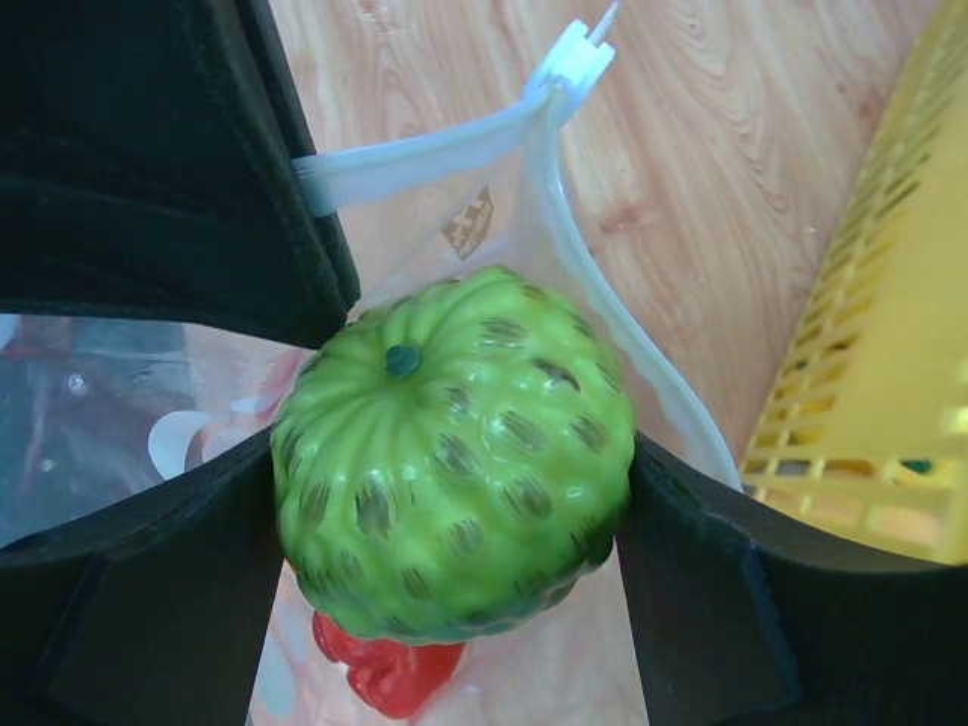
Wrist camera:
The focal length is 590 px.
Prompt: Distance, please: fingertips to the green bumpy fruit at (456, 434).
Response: 5.2cm

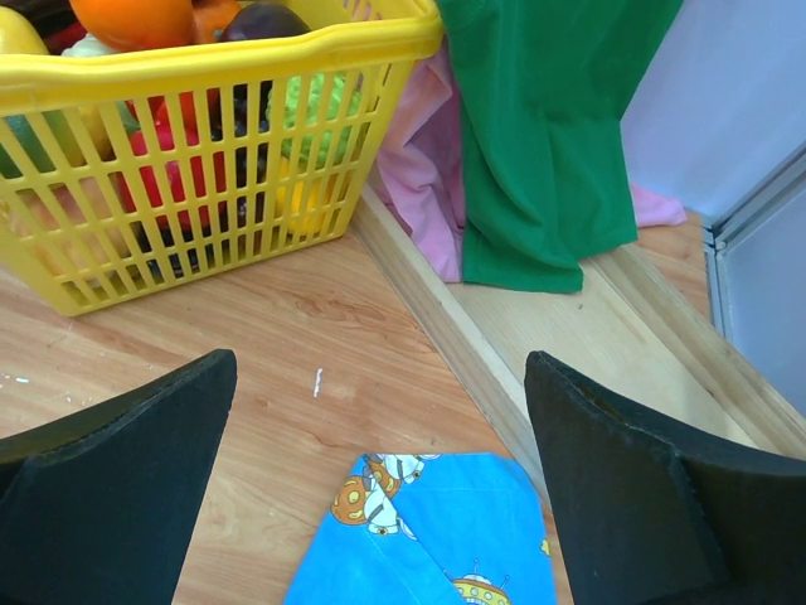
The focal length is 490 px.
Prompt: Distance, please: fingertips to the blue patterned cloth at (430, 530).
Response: 26.7cm

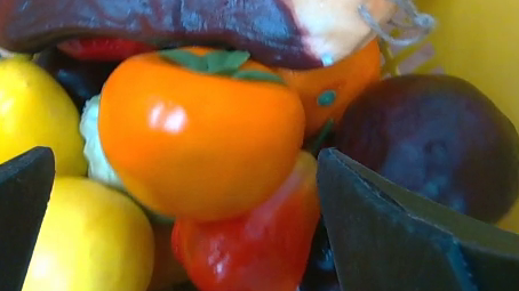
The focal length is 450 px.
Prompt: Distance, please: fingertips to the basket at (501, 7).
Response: 15.6cm

